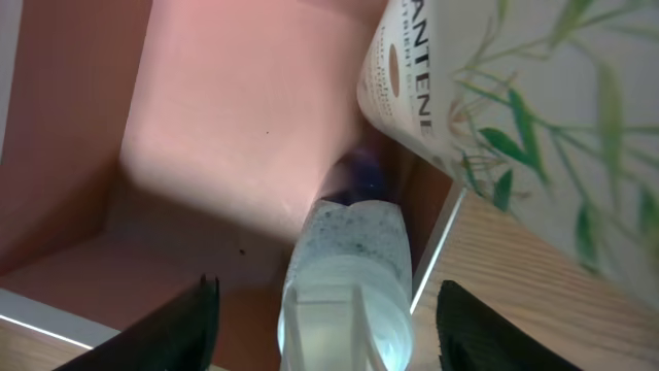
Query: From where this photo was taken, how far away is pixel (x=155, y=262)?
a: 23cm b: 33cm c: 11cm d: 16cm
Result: a: 23cm
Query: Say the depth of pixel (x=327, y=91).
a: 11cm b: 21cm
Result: b: 21cm
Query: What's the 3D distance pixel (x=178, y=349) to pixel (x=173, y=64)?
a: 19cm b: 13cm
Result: a: 19cm
